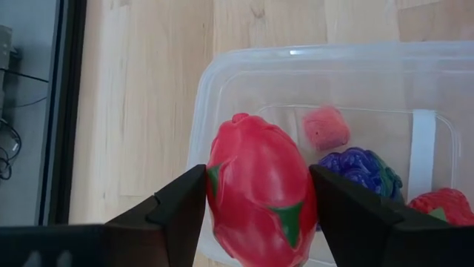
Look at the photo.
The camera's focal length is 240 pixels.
How much reach is still needed along the approach axis to get level with the red strawberry at 446,199 in millimetres?
9mm
by how far is the red strawberry at 446,199 above or below the gripper axis in the wrist cam image
(in millimetres)
18mm down
left or right of the jaws: the red strawberry at 446,199
1) right
2) left
1
